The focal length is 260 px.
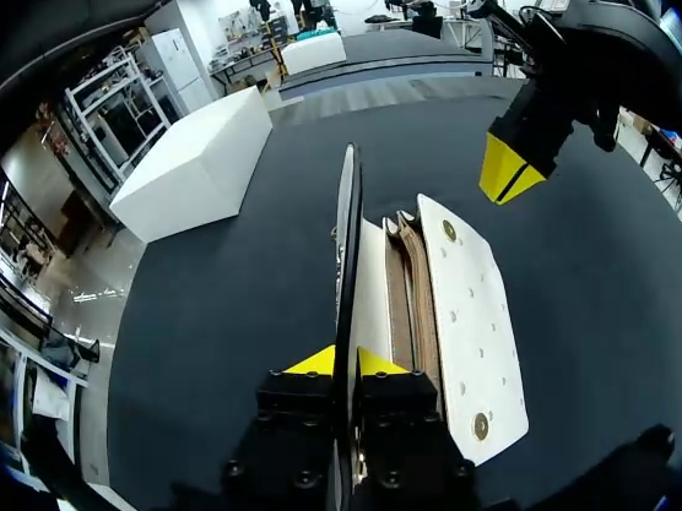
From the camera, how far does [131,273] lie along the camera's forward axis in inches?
74.46

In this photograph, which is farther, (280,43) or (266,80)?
(266,80)

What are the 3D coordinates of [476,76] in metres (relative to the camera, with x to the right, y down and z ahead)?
(0.500, -0.670, 0.697)

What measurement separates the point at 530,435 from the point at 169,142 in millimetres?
839

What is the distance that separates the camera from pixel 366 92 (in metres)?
0.711

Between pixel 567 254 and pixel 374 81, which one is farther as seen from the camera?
pixel 374 81

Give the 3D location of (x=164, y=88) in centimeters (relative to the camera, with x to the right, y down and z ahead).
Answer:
(-272.7, -257.6, 268.2)

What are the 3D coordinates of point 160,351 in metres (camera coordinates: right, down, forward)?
(-0.300, 0.157, 0.331)

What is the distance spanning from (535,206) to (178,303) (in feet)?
2.014

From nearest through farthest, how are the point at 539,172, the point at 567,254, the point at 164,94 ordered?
the point at 539,172, the point at 567,254, the point at 164,94

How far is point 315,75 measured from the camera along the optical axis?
1.001 m

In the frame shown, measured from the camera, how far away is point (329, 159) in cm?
50.5

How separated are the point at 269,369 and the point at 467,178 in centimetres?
41.8

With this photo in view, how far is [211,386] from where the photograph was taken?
28.2 cm

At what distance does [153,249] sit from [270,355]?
1.411 ft

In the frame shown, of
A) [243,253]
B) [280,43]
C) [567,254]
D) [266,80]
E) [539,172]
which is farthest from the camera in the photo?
[266,80]

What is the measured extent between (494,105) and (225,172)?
2.290ft

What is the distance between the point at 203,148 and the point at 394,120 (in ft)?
1.407

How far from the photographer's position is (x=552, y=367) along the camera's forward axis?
19.8 cm

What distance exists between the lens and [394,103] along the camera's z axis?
618 millimetres

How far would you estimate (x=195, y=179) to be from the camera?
0.399 meters

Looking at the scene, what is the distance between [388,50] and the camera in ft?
3.597

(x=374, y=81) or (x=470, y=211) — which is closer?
(x=470, y=211)
